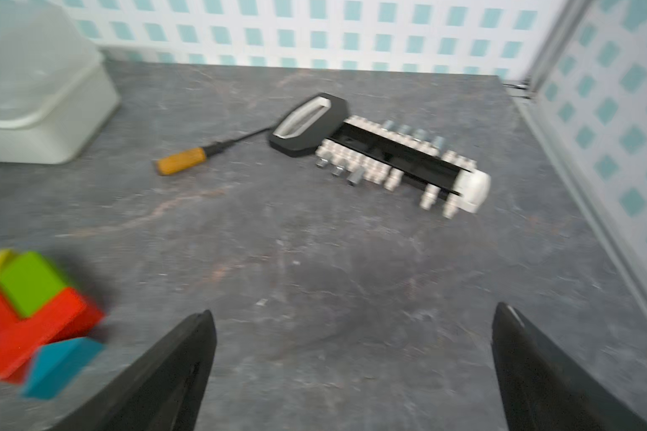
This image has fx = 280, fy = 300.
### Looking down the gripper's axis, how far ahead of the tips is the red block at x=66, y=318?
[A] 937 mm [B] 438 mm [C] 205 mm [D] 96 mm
D

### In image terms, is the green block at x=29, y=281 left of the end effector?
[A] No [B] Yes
B

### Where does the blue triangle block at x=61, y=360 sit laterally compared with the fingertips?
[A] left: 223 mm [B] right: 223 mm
A

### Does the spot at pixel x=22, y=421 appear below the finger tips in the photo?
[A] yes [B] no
A

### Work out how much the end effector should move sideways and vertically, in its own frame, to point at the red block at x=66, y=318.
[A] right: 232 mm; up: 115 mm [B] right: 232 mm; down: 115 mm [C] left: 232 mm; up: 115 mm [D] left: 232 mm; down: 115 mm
D

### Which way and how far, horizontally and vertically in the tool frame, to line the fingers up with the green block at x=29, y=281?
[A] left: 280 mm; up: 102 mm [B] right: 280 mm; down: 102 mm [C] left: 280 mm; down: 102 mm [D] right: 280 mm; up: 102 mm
C

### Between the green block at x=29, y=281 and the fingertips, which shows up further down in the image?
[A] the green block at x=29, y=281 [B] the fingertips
B

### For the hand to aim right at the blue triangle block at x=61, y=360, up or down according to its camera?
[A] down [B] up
A

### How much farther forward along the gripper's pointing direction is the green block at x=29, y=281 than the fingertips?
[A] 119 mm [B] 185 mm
A

